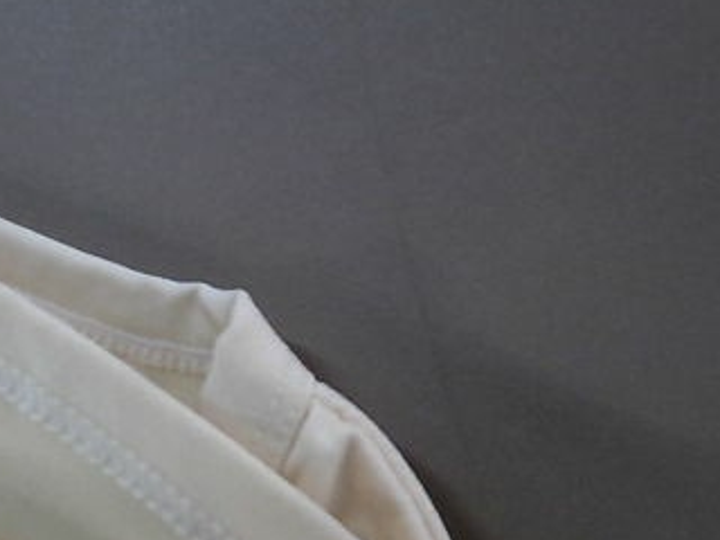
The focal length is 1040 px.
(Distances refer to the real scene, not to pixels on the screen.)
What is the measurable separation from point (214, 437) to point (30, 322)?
4.3 centimetres

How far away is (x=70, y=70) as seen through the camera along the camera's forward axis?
0.706 ft

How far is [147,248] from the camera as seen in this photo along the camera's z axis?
205 millimetres

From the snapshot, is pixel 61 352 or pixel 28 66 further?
pixel 28 66

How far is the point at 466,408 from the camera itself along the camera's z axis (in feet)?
0.613

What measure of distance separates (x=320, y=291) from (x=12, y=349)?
0.189 feet

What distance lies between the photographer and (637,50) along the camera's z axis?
0.625 ft

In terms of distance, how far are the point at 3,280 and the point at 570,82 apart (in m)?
0.115

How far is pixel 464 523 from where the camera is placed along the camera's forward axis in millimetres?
184

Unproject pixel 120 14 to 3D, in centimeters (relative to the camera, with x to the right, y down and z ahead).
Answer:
(-4.8, -5.1, 21.5)

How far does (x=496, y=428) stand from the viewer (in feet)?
0.608

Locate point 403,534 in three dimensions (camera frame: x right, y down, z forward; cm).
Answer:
(0.8, 4.6, 17.6)

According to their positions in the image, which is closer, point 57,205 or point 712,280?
point 712,280

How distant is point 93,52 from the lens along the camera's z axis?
8.47 inches

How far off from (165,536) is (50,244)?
0.066 meters

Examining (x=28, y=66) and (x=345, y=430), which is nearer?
(x=345, y=430)

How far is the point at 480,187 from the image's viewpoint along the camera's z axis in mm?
193

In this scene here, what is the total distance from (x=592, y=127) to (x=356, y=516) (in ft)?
0.269

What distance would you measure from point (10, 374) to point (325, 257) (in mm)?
61

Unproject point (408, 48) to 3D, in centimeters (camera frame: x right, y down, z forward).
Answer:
(0.9, -4.2, 20.0)

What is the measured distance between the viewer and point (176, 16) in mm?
212
